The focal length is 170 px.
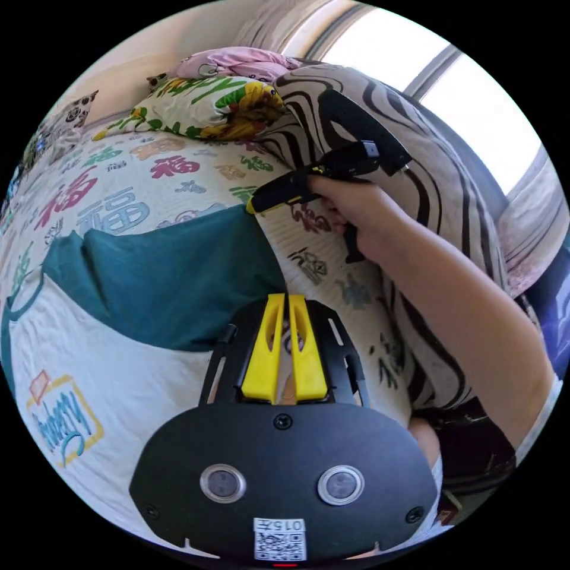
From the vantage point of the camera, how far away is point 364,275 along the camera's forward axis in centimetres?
34.1

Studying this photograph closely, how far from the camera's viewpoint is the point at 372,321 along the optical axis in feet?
0.916

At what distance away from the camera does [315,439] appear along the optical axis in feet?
0.130

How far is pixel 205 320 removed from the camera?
0.507 feet

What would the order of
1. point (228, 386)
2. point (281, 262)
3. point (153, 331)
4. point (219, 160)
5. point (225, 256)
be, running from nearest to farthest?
point (228, 386), point (153, 331), point (225, 256), point (281, 262), point (219, 160)

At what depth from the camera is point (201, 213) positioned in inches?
8.97

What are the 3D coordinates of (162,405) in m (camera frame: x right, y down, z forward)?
(-0.113, 0.102, 0.103)

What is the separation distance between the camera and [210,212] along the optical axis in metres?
0.236

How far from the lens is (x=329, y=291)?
0.881ft

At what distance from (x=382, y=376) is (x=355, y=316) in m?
0.112

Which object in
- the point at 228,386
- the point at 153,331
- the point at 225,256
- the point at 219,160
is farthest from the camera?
the point at 219,160

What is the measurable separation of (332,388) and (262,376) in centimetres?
3.0

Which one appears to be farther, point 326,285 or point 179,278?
point 326,285

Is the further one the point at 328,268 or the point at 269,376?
the point at 328,268

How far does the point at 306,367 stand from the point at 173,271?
17.0 cm

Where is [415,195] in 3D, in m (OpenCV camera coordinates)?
(0.185, -0.140, 0.176)

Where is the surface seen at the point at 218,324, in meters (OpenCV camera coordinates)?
(-0.071, 0.033, 0.159)

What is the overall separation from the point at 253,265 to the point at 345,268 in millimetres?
197

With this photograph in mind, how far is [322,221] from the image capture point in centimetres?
38.0

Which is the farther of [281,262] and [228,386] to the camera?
[281,262]

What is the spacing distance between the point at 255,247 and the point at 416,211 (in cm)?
23.9

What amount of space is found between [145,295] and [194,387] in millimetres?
103

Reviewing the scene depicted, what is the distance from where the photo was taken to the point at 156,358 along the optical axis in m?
0.119
